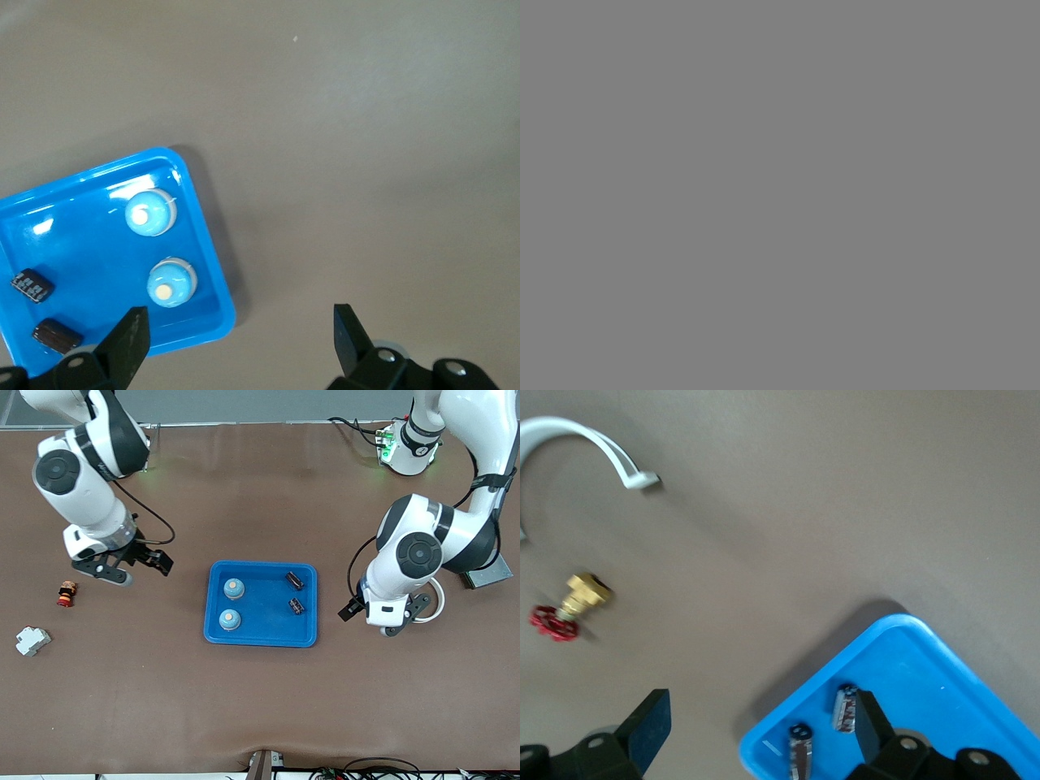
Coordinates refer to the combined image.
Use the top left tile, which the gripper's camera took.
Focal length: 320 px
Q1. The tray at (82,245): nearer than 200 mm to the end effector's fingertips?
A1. no

